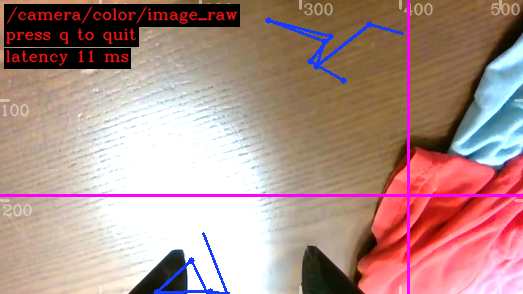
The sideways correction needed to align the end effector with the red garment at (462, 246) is 16 centimetres right.
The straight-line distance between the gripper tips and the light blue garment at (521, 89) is 21 centimetres.
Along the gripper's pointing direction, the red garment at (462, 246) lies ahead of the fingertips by 11 centimetres.
